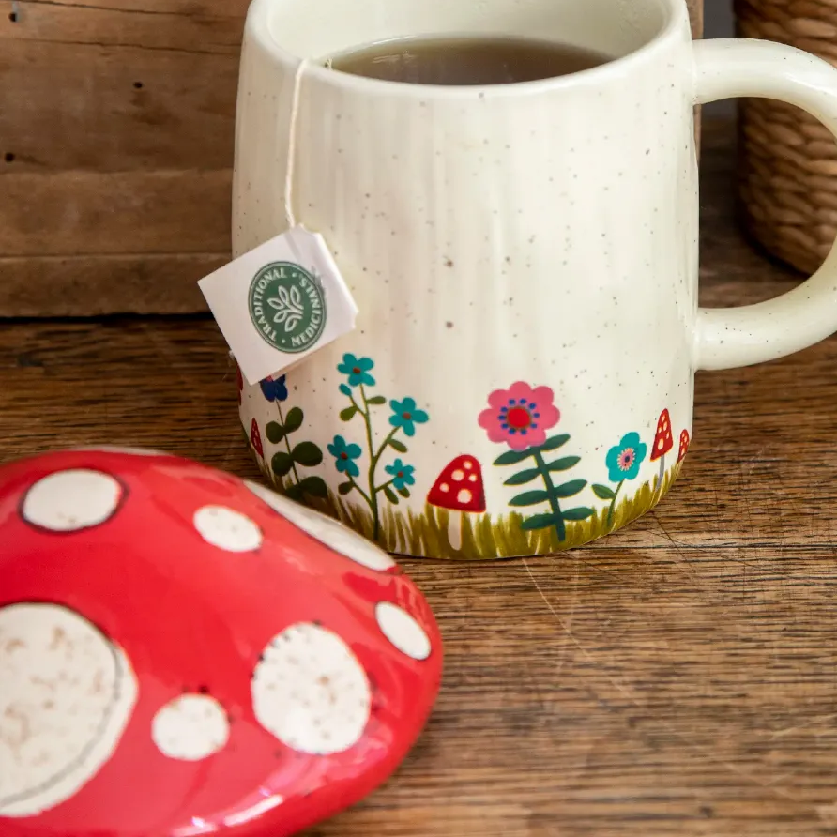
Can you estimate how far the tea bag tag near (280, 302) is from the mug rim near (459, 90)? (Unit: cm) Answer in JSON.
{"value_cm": 5.7}
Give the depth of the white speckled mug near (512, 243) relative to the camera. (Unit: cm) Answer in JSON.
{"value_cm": 38.7}
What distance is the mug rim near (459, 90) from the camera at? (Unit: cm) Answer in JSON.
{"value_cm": 37.6}
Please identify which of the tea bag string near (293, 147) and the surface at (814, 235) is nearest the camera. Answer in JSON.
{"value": "tea bag string near (293, 147)"}
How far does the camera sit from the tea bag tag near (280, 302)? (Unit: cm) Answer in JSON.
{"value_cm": 40.2}
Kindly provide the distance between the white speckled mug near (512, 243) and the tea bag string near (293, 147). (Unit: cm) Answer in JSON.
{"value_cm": 4.4}
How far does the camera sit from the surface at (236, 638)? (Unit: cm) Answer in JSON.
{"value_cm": 36.1}
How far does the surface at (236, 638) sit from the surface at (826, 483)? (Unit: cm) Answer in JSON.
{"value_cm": 14.4}
